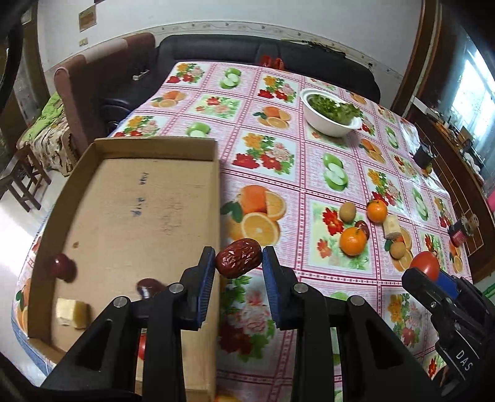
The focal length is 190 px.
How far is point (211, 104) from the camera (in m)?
0.378
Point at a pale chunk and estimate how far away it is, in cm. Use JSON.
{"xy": [391, 227], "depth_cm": 20.9}
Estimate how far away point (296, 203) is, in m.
0.247
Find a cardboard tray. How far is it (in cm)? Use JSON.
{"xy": [155, 145], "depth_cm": 24.8}
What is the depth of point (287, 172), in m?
0.279
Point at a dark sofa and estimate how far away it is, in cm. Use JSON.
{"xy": [263, 49], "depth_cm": 103.3}
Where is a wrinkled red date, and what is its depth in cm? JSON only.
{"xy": [237, 260], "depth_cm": 11.1}
